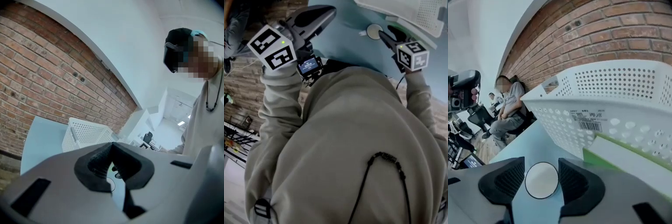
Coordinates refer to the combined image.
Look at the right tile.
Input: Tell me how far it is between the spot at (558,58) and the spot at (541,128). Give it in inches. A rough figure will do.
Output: 23 in.
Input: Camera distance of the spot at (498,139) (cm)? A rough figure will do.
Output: 83 cm.
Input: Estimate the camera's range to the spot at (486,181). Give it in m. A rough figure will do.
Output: 0.03 m.
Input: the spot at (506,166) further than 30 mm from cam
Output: Yes.
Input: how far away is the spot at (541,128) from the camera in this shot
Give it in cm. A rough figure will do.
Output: 40 cm.
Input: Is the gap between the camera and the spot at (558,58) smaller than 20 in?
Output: No.
